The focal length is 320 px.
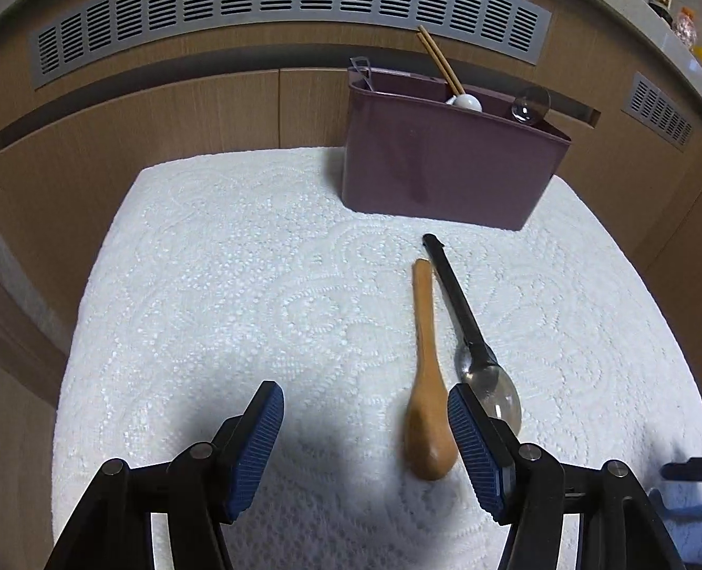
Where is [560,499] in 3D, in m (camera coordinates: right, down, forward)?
(0.046, 0.047, 0.049)

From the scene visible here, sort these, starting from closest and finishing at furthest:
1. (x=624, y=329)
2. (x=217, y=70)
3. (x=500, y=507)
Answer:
1. (x=500, y=507)
2. (x=624, y=329)
3. (x=217, y=70)

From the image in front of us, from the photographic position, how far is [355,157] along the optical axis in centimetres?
22.7

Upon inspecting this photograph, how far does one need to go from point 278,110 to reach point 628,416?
1.388 feet

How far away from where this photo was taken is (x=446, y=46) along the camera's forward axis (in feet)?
0.85

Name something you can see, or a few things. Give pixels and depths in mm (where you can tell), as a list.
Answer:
- clear spoon (489,387)
- purple holder (445,166): 227 mm
- white cloth (237,271): 210 mm
- wooden spoon (426,392): 161 mm

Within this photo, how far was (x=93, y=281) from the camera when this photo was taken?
0.629 feet

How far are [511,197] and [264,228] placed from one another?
206mm

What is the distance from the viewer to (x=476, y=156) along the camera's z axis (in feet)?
0.72

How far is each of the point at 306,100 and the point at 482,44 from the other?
0.665ft

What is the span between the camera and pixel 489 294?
0.721 feet

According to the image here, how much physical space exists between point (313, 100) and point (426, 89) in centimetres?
12.1

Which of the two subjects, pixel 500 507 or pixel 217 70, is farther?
pixel 217 70

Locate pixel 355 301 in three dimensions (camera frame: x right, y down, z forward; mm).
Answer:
(3, 11, 204)

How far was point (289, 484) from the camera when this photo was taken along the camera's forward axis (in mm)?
130

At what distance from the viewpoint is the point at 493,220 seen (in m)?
0.27

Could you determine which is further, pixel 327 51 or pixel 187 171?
pixel 187 171

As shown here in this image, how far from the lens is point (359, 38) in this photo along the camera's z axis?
0.25 meters
